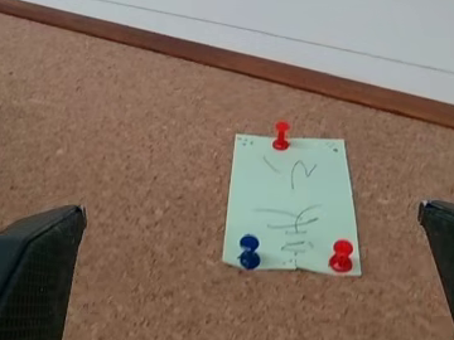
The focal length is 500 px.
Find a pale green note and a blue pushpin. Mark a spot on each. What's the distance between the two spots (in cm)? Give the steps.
Pale green note: at (289, 194), depth ≈ 20.4 cm
Blue pushpin: at (250, 260), depth ≈ 17.9 cm
Offset in the image plane ≈ 2.9 cm
Depth offset = 20.4 − 17.9 = 2.5 cm
Straight-line distance = √(offset in the image plane² + depth offset²) = √(2.9² + 2.5²) = 3.8 cm
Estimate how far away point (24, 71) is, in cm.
27.8
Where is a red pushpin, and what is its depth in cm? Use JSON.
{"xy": [342, 249], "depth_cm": 17.0}
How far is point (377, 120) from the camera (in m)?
0.24
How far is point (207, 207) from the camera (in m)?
0.20
